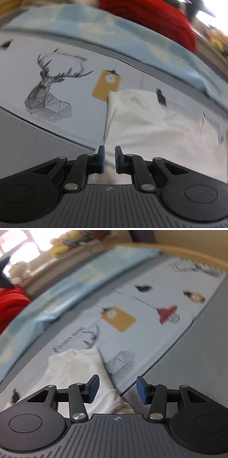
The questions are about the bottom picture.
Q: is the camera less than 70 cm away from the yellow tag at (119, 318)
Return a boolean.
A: True
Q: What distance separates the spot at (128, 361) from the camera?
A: Approximately 28.5 cm
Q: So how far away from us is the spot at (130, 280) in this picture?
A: Approximately 49.7 cm
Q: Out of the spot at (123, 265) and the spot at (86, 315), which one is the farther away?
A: The spot at (123, 265)
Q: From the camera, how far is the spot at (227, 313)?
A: Approximately 25.9 cm
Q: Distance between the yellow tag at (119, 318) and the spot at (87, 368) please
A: Approximately 16.9 cm
